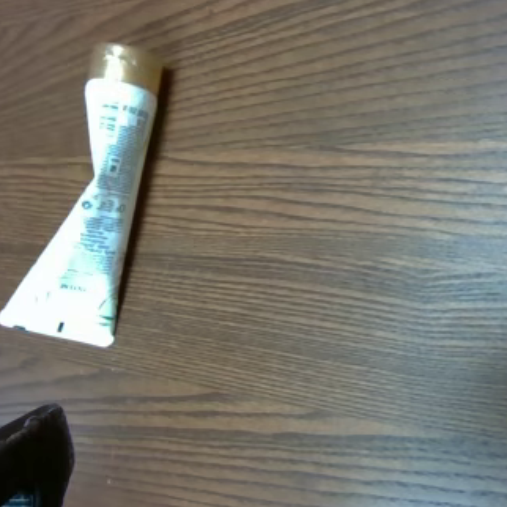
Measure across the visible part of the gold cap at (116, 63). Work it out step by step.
Real size ≈ 4.8 cm
Endpoints: (91, 57), (161, 75)
Size in the image = √((161 − 91)² + (75 − 57)²) = 72 px
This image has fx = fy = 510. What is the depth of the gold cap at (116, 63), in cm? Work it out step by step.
Depth = focal length × real size ÷ size in the image = 510 × 4.8 ÷ 72 = 34.0 cm
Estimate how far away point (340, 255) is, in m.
0.313
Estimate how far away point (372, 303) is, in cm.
30.4
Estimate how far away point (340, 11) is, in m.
0.322
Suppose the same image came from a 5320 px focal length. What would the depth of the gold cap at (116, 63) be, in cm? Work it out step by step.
Depth = focal length × real size ÷ size in the image = 5320 × 4.8 ÷ 72 = 354.7 cm
